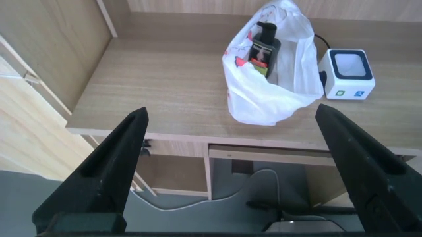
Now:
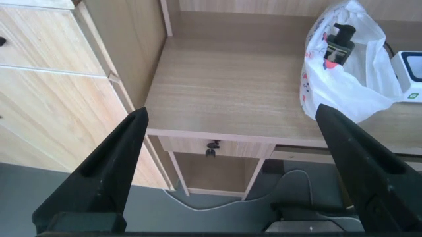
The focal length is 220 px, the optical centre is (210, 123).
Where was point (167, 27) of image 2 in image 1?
[110, 28]
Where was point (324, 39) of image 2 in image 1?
[248, 37]
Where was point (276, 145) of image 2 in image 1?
[209, 144]
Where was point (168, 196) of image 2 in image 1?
[136, 197]
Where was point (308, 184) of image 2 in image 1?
[276, 183]
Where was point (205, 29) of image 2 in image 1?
[151, 29]
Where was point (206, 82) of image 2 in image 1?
[140, 82]
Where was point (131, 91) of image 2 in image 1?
[60, 91]
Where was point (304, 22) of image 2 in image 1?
hidden
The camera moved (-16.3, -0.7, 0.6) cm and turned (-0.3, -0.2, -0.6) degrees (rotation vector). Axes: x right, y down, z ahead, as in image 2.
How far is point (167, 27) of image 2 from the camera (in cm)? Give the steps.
Match in image 1: (110, 28)
Lens distortion: small
With the camera's turn undone = (110, 28) rotated by (0.3, 0.2, 0.6) degrees = (112, 26)
Disparity in x = 112 − 167 = -55 px
Pixels from centre = 112 − 210 = -98 px
Depth = (focal length × move right − pixels from centre × move ahead) ÷ disparity = (220 × (-16.3) − (-98) × 0.6) ÷ (-55) = (-3586 − (-58.8)) ÷ (-55) = -3527.2 ÷ (-55) = 64.1 cm
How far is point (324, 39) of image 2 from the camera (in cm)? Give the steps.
Match in image 1: (248, 37)
Lens distortion: small
With the camera's turn undone = (248, 37) rotated by (0.3, 0.2, 0.6) degrees = (250, 36)
Disparity in x = 250 − 324 = -74 px
Pixels from centre = 250 − 210 = 40 px
Depth = (focal length × move right − pixels from centre × move ahead) ÷ disparity = (220 × (-16.3) − 40 × 0.6) ÷ (-74) = (-3586 − 24) ÷ (-74) = -3610 ÷ (-74) = 48.8 cm
